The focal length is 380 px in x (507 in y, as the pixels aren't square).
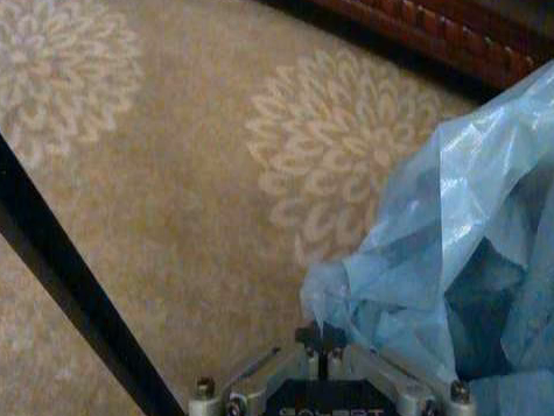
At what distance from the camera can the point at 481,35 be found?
2.076 ft

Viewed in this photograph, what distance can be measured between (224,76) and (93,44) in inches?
8.03

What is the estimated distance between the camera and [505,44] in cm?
63.0

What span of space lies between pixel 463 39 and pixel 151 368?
2.083 ft

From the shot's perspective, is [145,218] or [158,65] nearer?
[145,218]

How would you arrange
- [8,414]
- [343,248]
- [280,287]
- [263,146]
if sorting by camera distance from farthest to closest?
1. [263,146]
2. [343,248]
3. [280,287]
4. [8,414]

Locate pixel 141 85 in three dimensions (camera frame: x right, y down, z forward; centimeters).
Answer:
(-20.6, -14.1, 59.5)

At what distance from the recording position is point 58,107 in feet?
1.767

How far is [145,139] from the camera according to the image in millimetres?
545

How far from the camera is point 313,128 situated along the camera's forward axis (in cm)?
63.2

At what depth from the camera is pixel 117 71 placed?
1.964 ft

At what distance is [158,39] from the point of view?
2.161 feet

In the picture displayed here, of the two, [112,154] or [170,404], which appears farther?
[112,154]

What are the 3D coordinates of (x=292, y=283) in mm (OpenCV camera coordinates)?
(20, 72, 479)

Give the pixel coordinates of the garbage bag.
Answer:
(528, 231)

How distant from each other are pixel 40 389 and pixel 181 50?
1.453ft

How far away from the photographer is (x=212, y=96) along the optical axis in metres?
0.619

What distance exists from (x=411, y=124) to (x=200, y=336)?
485mm
